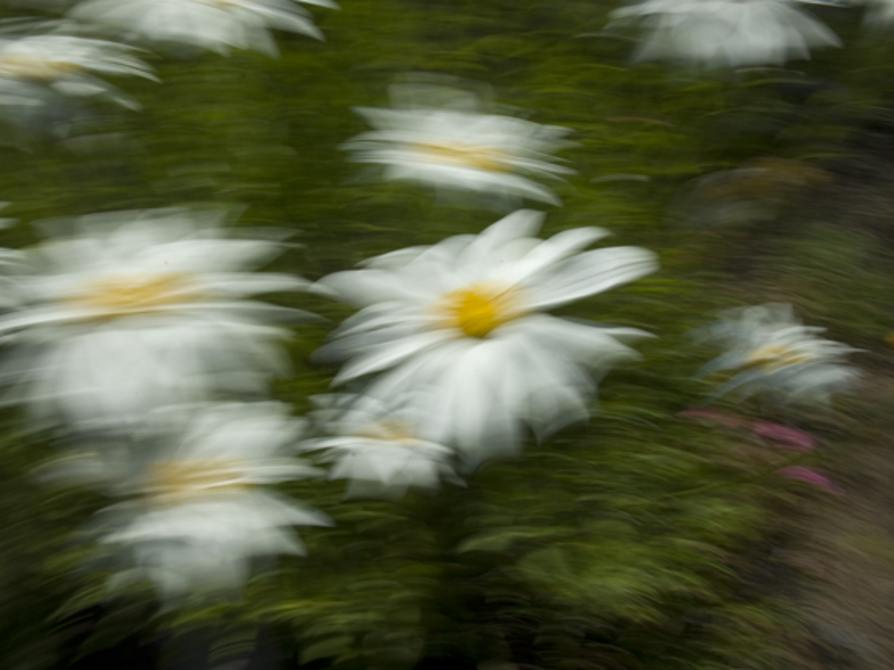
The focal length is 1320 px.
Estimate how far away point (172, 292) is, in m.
0.291
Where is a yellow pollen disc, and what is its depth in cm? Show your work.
Position in the image: (136, 293)
Edge pixels: (72, 299), (194, 290)
Apparent span = √((194 - 72)² + (299 - 290)²) = 122 px
Physical span ≈ 2.7 cm
Distance = focal length · physical span / apparent span = 1320 · 2.7 / 122 = 29.2 cm
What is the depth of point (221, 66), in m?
0.392
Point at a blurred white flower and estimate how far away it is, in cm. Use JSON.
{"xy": [139, 319], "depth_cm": 28.0}
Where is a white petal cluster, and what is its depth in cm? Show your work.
Position in the image: (487, 328)
Edge pixels: (328, 350), (656, 264)
Apparent span = √((656 - 328)² + (350 - 264)²) = 339 px
Physical span ≈ 7.8 cm
Distance = focal length · physical span / apparent span = 1320 · 7.8 / 339 = 30.4 cm
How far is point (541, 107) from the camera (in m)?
0.423
